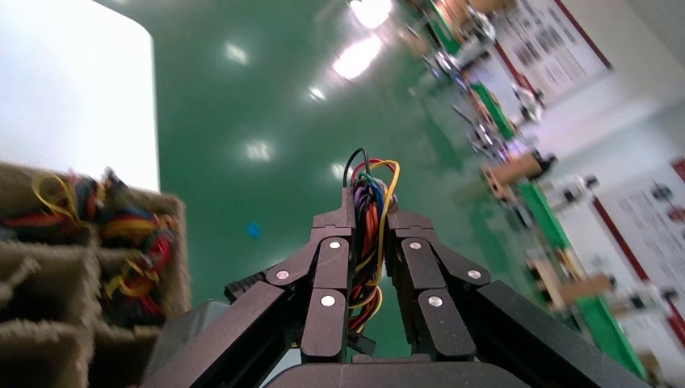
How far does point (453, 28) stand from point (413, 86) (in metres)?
1.900

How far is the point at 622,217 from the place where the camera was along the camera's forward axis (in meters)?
4.539

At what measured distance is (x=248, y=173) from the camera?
2.006 meters

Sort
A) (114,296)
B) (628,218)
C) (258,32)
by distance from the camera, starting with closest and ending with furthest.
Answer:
(114,296), (258,32), (628,218)

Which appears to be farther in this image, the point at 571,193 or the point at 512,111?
the point at 512,111

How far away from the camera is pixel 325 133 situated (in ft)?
9.099

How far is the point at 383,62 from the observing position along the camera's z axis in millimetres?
4425

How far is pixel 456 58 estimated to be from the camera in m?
5.988

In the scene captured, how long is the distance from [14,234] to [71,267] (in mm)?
72

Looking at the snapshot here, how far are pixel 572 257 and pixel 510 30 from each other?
3.595 meters

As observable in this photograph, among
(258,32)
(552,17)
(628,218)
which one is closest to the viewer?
(258,32)

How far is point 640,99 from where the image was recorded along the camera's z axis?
4.519 m

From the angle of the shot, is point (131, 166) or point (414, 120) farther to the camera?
point (414, 120)

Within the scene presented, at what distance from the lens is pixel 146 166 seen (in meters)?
0.786

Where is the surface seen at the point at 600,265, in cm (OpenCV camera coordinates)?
(340.4, 90.2, 464.8)

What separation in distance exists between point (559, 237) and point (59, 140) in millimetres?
4751

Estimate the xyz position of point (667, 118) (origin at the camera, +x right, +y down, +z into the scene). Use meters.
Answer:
(4.029, -0.991, 4.361)

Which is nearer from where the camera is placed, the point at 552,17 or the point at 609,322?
the point at 609,322

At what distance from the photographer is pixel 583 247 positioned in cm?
478.2

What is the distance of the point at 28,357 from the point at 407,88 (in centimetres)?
472.2

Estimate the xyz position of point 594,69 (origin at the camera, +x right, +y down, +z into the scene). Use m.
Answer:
(3.426, -1.752, 4.782)

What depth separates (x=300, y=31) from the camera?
3225mm

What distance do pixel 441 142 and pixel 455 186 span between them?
27.56 inches
